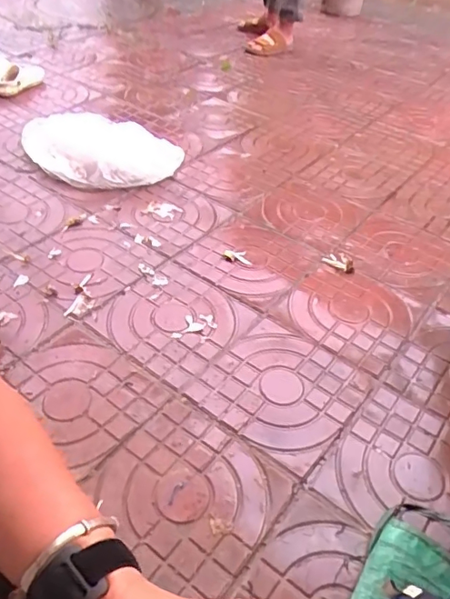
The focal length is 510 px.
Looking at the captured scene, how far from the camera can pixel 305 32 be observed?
211.4cm

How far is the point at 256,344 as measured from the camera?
3.854ft

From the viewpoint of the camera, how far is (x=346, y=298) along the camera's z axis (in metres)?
1.31

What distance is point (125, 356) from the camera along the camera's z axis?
1119mm

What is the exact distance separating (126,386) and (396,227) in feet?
3.04

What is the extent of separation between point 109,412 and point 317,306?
1.884 feet

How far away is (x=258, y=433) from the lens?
1013mm

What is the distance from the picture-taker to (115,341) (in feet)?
3.79

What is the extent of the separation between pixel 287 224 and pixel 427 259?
1.338 ft

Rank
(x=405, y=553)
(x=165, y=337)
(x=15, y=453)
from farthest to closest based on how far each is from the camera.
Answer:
(x=165, y=337) → (x=405, y=553) → (x=15, y=453)

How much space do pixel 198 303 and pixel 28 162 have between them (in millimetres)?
749

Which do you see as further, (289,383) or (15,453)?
(289,383)

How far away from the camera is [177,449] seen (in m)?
0.97

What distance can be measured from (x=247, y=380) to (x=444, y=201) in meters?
0.94

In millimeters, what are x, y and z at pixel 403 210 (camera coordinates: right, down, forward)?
(546, -273, 1546)

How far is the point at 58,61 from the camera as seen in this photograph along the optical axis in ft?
6.63

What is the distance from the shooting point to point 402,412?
106.3 cm

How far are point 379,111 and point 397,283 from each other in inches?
33.34

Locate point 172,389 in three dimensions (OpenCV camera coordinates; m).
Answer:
(-0.111, 0.190, 1.073)

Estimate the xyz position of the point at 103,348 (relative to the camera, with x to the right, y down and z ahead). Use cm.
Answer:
(-27.0, 10.9, 113.2)

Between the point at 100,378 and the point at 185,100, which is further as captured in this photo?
the point at 185,100

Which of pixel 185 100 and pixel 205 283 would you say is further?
pixel 185 100

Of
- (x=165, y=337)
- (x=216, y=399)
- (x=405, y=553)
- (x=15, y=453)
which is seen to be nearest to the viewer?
(x=15, y=453)
